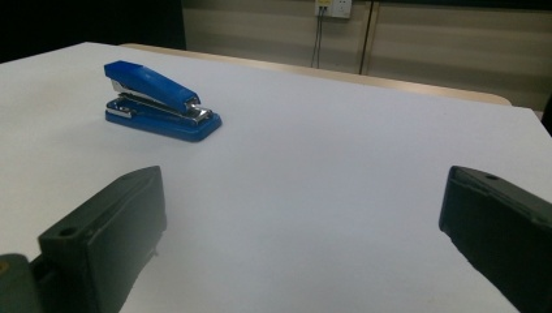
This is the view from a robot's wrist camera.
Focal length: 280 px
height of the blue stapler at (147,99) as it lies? In this pose, the height of the blue stapler at (147,99) is 2 inches.
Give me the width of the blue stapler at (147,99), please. To fit around the blue stapler at (147,99), the fingers should spread 2 inches.
